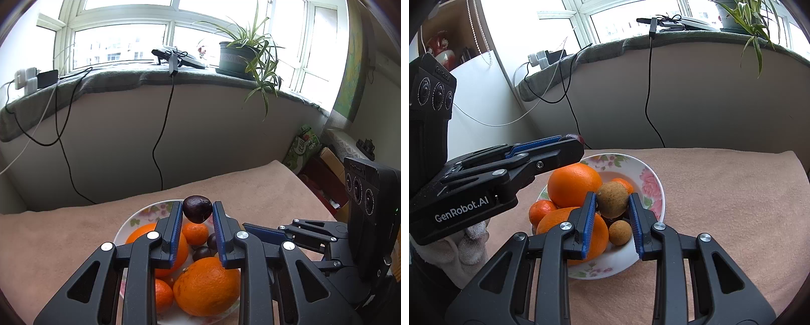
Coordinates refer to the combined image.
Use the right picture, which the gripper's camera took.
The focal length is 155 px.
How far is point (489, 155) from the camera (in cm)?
10.5
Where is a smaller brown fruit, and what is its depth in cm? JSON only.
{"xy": [620, 232], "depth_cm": 14.3}
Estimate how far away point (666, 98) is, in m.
0.317
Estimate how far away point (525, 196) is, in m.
0.272
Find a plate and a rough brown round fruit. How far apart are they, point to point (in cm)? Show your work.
Plate: pixel (651, 180), depth ≈ 18.0 cm
Rough brown round fruit: pixel (612, 199), depth ≈ 11.1 cm
Gap across the image ≈ 4.8 cm
Depth gap = 18.0 - 11.1 = 6.9 cm
Distance = sqrt(gap across the image^2 + depth gap^2) = sqrt(4.8^2 + 6.9^2) = 8.4 cm
